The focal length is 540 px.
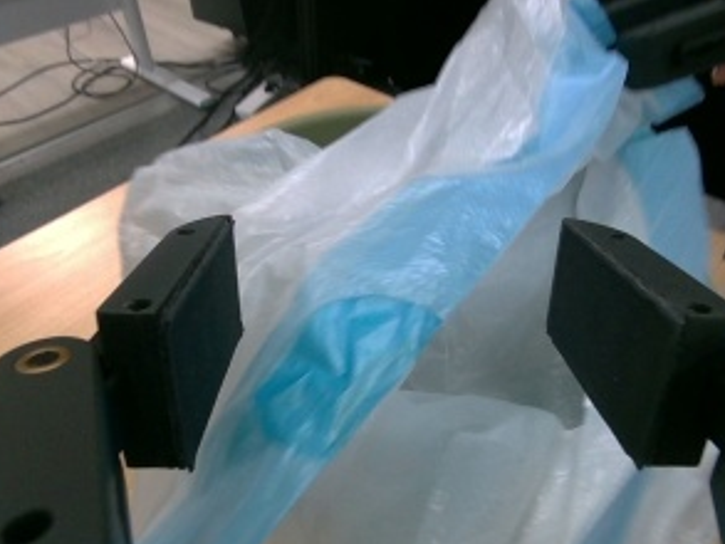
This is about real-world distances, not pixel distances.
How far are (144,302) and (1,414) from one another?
0.073 feet

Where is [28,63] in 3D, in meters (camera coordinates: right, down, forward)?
(-1.295, -0.812, 2.063)

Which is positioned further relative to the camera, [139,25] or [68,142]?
[139,25]

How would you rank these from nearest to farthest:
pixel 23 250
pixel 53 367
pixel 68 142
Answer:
pixel 53 367, pixel 23 250, pixel 68 142

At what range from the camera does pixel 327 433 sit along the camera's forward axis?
118mm

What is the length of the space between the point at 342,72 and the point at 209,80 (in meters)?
0.586

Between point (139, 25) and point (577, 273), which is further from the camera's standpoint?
point (139, 25)

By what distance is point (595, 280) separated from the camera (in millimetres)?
96

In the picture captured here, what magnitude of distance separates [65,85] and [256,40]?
2.373ft

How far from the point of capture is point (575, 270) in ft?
0.340

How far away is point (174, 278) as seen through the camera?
0.277ft

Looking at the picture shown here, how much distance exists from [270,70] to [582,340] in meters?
2.096

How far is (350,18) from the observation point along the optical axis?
164.0 cm

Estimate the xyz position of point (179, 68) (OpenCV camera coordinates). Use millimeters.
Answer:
(-709, -793, 2071)

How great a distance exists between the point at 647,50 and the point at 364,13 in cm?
155.4

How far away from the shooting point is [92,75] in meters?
2.012

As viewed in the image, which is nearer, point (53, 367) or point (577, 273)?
point (53, 367)

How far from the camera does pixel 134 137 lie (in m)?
1.744

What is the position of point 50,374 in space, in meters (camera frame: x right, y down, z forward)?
(-0.041, 0.013, 0.070)

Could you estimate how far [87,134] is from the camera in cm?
173.9

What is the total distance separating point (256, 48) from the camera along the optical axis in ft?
6.333

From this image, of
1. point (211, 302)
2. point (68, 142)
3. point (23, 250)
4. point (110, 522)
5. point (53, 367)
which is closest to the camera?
point (110, 522)
